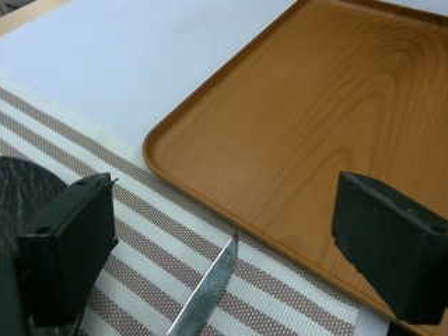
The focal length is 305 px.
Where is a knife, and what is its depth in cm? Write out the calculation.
Pixel: (205, 287)
Edge pixels: (199, 282), (221, 297)
Size in pixels = √((221 - 199)² + (297 - 282)²) = 27 px
Real size ≈ 1.7 cm
Depth = focal length × real size / size in pixels = 305 × 1.7 / 27 = 19.2 cm
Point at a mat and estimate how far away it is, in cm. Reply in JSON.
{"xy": [149, 231], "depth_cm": 22.3}
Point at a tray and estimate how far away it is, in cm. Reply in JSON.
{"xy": [336, 119], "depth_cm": 28.4}
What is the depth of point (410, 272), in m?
0.070
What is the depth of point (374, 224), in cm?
8.2
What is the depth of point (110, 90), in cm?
32.6
